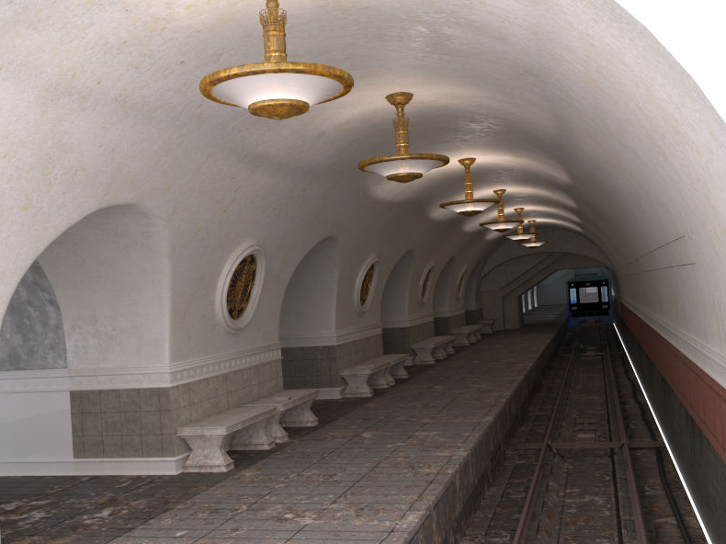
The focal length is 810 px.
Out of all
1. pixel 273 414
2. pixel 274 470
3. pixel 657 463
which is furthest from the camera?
pixel 657 463

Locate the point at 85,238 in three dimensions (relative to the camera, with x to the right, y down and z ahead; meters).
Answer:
(-2.93, -0.35, 8.69)

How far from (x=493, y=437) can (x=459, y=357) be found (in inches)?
425

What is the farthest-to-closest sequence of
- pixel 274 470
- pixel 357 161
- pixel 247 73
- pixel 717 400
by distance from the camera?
pixel 357 161 → pixel 274 470 → pixel 717 400 → pixel 247 73

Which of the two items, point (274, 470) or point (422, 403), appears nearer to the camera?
point (274, 470)

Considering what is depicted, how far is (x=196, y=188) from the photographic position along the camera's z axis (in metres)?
8.54

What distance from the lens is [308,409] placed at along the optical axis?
11.9 m

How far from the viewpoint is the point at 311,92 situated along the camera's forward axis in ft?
17.2

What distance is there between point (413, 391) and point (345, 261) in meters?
2.75

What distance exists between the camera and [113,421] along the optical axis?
9315mm

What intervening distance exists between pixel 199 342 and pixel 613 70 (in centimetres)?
642

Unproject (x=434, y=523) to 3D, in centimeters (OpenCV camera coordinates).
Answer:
(63, 223, 718)

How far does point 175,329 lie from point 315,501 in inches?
113

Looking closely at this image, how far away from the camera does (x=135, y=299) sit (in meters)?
9.15

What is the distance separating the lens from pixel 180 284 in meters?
9.22

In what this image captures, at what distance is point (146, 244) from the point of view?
28.4 ft

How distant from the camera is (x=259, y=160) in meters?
9.21

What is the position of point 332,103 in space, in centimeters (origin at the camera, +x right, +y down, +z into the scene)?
(-33, -179, 872)

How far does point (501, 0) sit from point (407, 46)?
2083 mm

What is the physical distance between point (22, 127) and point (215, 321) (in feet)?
15.5

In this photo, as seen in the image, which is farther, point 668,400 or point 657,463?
point 668,400

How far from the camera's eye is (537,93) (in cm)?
742

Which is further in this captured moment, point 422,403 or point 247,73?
point 422,403
